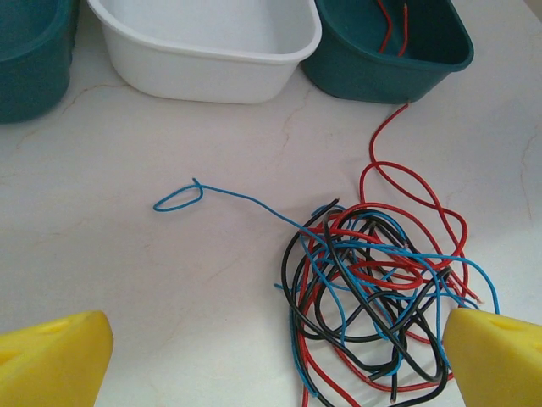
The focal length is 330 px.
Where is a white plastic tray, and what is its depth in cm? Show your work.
Pixel: (232, 51)
Opposite edges: (108, 51), (312, 51)
Apparent span = 312 - 108 = 204 px
True span ≈ 14.1 cm
Depth = focal length · true span / apparent span = 330 · 14.1 / 204 = 22.8 cm
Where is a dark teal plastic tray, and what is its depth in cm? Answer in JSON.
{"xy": [347, 67], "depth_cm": 27.8}
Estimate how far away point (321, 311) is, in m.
0.227
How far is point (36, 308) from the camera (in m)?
0.178
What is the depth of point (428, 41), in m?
0.356
